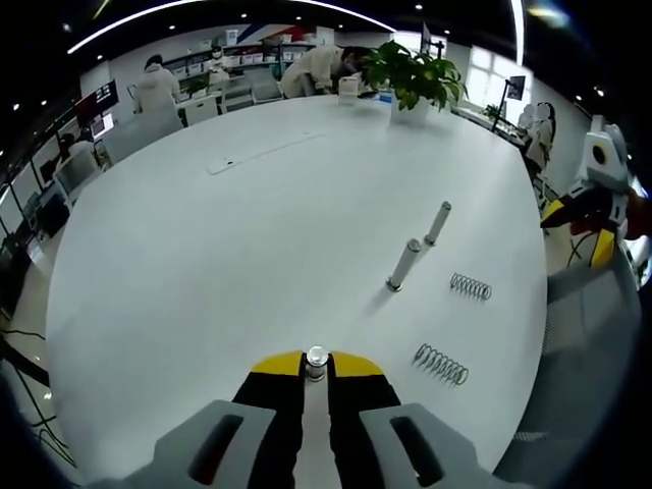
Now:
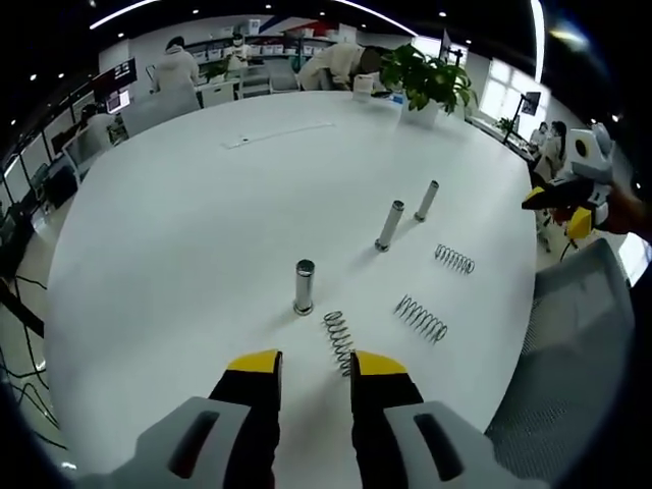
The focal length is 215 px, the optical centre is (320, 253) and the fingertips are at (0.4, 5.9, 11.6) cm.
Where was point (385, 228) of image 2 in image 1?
[398, 269]
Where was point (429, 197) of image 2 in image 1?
[440, 219]
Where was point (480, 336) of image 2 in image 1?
[499, 369]
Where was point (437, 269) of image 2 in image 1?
[453, 302]
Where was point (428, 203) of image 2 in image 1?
[439, 225]
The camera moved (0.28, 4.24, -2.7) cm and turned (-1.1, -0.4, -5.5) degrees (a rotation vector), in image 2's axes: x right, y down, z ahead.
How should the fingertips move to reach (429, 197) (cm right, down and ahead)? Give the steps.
In image 1: (440, 219)
Lens distortion: too large to triangulate
Estimated depth ~ 23.4 cm
Right of the camera ~ 13.4 cm
Down from the camera ~ -7.0 cm
Offset = (right, down, depth) - fingertips = (13.4, -7.0, 23.4) - (0.4, 5.9, 11.6) = (13.0, -12.9, 11.8) cm
Between the fingers? no
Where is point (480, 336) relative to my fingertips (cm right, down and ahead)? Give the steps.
In image 1: (499, 369)
Lens distortion: too large to triangulate
Estimated depth ~ 16.2 cm
Right of the camera ~ 16.2 cm
Down from the camera ~ 8.4 cm
Offset = (right, down, depth) - fingertips = (16.2, 8.4, 16.2) - (0.4, 5.9, 11.6) = (15.8, 2.5, 4.6) cm
Between the fingers? no
